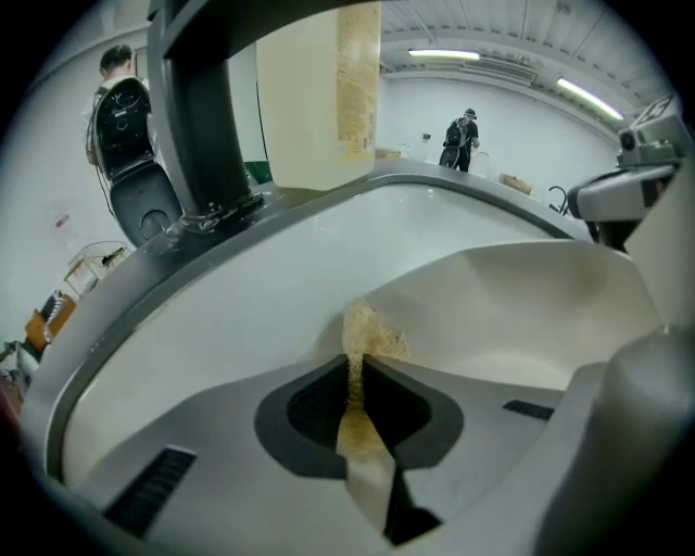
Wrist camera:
yellow scrubbing sponge pixel - (364, 330)
